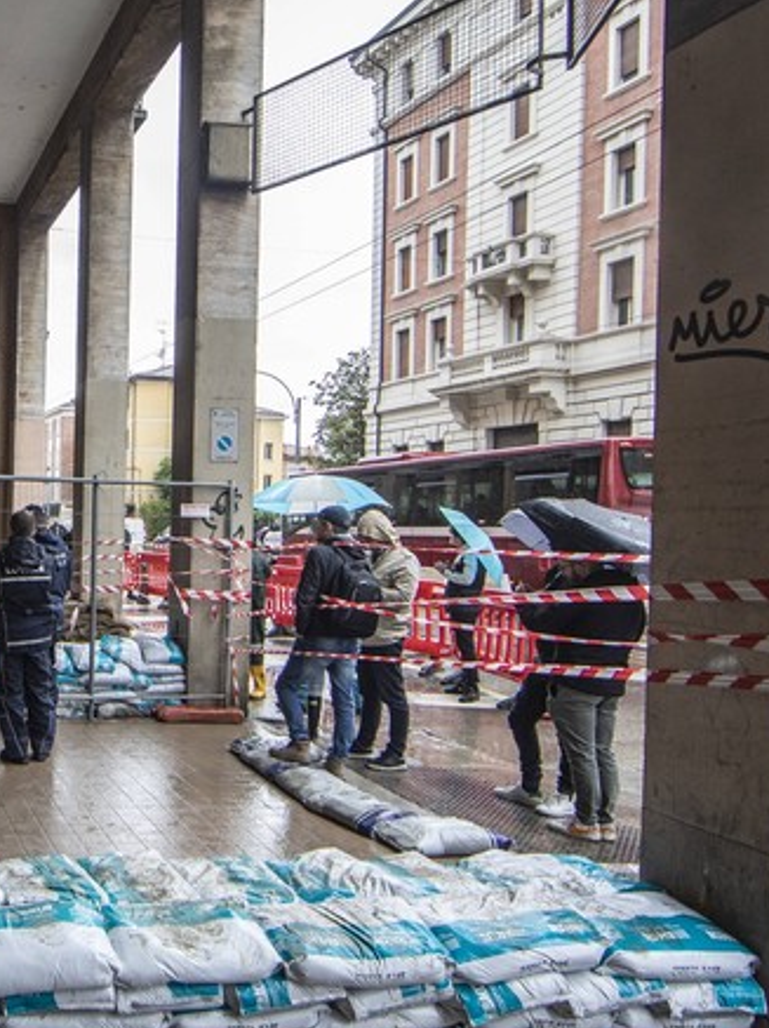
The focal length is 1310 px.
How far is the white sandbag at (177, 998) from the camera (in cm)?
387.9
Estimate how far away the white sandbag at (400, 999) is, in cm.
401.6
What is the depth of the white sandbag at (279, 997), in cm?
393.6
